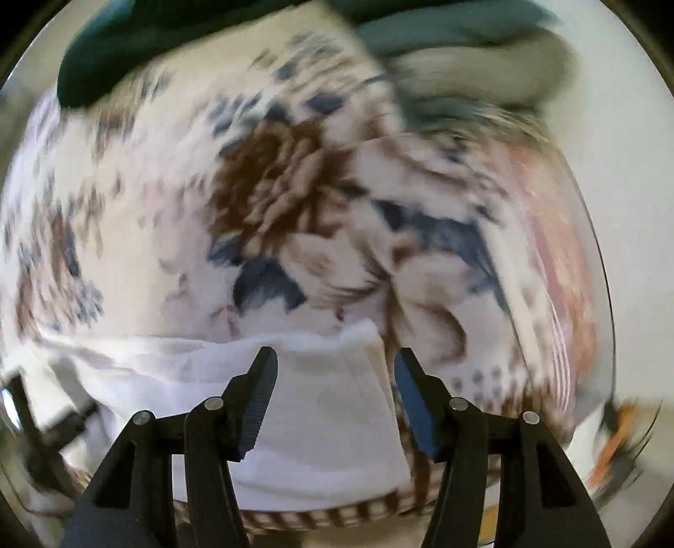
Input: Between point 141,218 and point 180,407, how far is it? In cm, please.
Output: 21.9 cm
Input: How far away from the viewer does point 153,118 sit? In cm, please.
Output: 26.6 cm
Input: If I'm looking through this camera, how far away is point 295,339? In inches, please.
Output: 8.6 in
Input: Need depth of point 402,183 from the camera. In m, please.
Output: 0.259 m
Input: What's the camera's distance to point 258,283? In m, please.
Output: 0.232 m
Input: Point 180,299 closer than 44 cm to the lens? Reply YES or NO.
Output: YES
